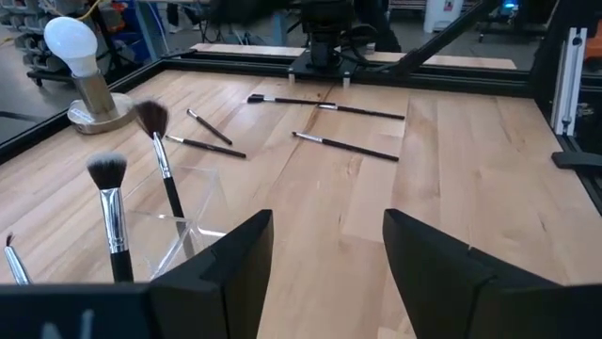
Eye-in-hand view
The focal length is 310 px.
[INFO] the spot at (39,170) depth value (millimetres): 403
[INFO] depth of the spot at (81,196) (millimetres): 359
[INFO] depth margin the spot at (268,179) over the spot at (309,320) (millimetres): 132
[INFO] camera range to the spot at (402,168) (millimetres): 370
